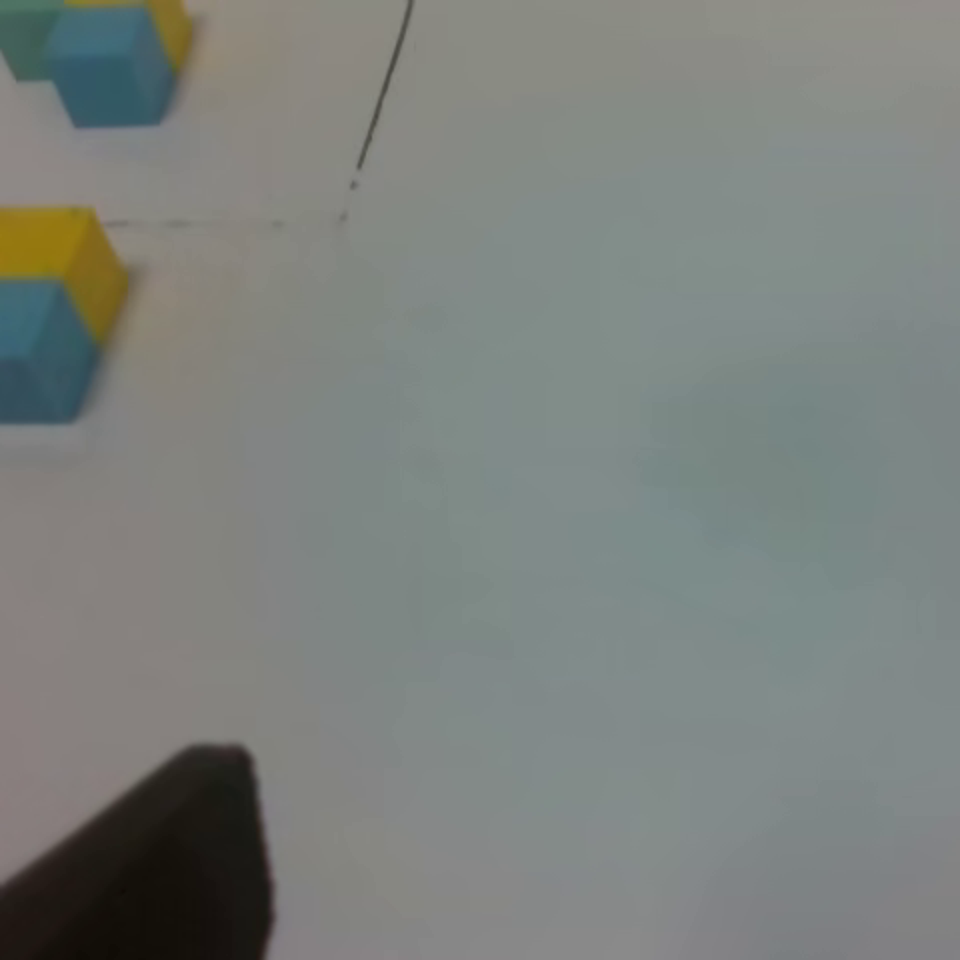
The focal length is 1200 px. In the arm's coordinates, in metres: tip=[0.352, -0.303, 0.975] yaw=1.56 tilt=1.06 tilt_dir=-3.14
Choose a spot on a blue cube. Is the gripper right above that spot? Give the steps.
Blue cube: pixel (37, 359)
Spot straight below the gripper: below the image
Offset right in the image ≈ -0.191 m
Offset up in the image ≈ 0.213 m
Image right, in the arm's axes = (cos(yaw), sin(yaw)) = (cos(1.56), sin(1.56)) = (0.011, 1.000)
Image up, in the arm's axes = (-sin(yaw), cos(yaw)) = (-1.000, 0.011)
Move = offset right × image right + offset up × image up = -0.191 × (0.011, 1.000) + 0.213 × (-1.000, 0.011) = (-0.215, -0.189) m
Target = tip + move = (0.352, -0.303) + (-0.215, -0.189) = (0.137, -0.492) m
Length of the move = √((-0.215)² + (-0.189)²) = 0.286 m
Lined up (within 0.02 m)? 0.286 ≥ 0.02, so no
